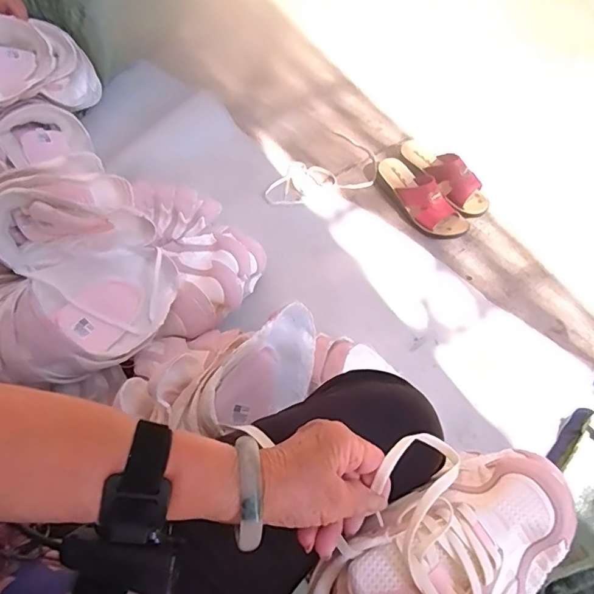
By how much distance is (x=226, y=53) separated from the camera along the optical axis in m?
1.182

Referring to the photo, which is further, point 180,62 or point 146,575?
point 180,62

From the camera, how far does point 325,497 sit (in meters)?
0.293

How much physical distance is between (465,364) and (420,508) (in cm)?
56.1

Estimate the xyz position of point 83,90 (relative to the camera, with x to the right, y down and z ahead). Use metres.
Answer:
(-0.446, -0.431, 0.998)

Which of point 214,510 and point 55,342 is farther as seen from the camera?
point 55,342

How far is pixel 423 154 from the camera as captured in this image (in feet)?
3.364

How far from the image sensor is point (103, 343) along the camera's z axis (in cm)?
65.7

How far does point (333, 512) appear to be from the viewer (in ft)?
0.972

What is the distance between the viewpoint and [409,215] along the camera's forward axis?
975mm

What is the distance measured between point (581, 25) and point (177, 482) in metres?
1.624

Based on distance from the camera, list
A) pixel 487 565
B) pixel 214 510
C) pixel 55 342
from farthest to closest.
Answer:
pixel 55 342 → pixel 487 565 → pixel 214 510

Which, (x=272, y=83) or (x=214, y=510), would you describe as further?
(x=272, y=83)

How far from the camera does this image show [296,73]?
1.185 metres

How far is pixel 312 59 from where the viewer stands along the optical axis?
1205 millimetres

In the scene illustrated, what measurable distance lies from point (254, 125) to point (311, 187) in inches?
8.35

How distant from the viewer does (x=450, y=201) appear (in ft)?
3.223

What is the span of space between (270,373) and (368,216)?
0.485m

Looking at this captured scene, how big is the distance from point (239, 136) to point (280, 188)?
6.61 inches

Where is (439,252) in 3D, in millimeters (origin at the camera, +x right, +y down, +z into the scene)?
(280, -88, 940)

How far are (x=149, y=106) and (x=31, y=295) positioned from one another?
2.031 ft

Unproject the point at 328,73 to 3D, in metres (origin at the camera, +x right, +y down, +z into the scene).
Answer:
(0.078, -0.553, 1.184)

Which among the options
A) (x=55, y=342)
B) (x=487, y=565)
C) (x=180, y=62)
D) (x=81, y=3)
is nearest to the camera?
(x=487, y=565)
